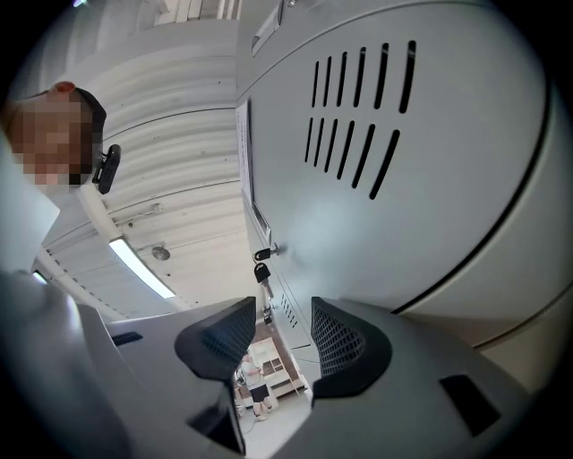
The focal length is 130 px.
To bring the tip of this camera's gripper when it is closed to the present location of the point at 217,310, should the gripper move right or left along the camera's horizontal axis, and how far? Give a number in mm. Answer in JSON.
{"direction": "left", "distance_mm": 38}

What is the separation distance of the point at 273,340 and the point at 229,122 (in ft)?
14.178

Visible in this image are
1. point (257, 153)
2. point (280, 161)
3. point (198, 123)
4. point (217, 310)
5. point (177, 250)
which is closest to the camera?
point (217, 310)

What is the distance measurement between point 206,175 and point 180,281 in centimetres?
179.6

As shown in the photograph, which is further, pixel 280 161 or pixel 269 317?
pixel 269 317

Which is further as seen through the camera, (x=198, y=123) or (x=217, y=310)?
(x=198, y=123)

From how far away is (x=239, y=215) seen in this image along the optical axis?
5.354ft

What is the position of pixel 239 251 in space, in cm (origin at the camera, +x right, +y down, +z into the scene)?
(-70.1, 32.5, 199.3)

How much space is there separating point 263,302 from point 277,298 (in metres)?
3.826

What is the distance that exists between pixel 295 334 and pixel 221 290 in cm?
266.7

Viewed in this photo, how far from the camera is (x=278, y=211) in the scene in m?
0.162

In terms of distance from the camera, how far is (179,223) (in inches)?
52.08

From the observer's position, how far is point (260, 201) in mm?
224

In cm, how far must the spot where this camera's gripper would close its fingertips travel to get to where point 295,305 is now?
10.1

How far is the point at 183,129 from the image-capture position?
0.839 m

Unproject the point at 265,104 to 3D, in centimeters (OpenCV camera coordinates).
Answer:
(-2.3, -14.5, 12.2)

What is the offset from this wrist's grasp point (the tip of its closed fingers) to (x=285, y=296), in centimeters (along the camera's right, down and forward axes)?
(0.6, 6.3, 11.8)

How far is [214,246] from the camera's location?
1.734 meters

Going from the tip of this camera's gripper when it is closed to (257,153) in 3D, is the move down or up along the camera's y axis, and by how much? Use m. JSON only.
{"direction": "up", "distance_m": 0.168}

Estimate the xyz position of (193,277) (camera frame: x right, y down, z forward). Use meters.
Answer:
(-1.485, 0.767, 1.887)

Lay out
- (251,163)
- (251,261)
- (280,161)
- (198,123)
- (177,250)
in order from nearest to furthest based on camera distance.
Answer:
(280,161), (251,163), (198,123), (177,250), (251,261)

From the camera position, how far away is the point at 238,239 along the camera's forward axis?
1857mm

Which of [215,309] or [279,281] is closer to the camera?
[215,309]

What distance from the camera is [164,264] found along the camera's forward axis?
1.503m

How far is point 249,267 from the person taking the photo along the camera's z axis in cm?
231.9

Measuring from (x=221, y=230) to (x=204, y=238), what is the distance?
9.84 inches

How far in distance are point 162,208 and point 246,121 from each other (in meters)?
1.565
